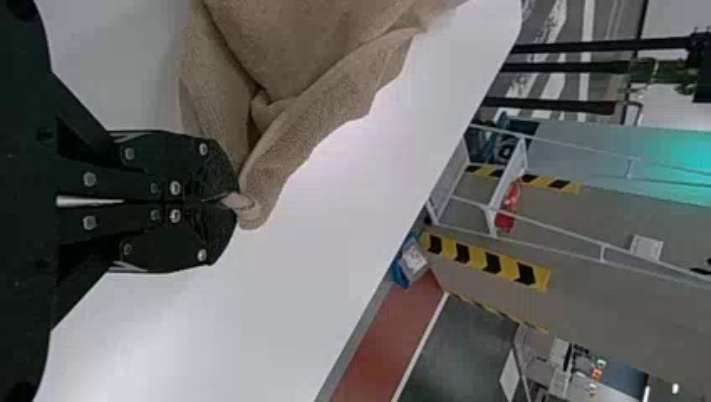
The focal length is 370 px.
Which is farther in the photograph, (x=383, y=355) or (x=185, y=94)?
(x=383, y=355)

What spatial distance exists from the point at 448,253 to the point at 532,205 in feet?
1.96

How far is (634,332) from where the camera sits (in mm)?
1847

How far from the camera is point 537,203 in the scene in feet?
7.35

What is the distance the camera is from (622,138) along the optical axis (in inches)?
90.30

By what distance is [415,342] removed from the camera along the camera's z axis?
2732 millimetres

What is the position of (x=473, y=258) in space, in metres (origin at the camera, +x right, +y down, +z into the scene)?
(0.683, 0.359, 2.202)

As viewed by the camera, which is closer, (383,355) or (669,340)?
(669,340)

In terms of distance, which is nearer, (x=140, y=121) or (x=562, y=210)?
(x=140, y=121)

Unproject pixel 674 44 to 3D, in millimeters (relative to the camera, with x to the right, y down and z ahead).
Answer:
(1395, -691, 1607)

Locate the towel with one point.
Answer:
[311, 108]

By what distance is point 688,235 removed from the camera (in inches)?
71.38

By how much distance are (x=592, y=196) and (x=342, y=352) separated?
1.71m

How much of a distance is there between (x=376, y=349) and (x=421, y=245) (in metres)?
0.72

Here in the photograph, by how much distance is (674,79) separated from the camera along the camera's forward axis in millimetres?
8289

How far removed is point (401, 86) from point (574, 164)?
2.24m

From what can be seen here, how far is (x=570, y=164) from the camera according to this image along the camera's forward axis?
2.31 meters

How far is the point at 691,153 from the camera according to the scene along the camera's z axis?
2.06 m
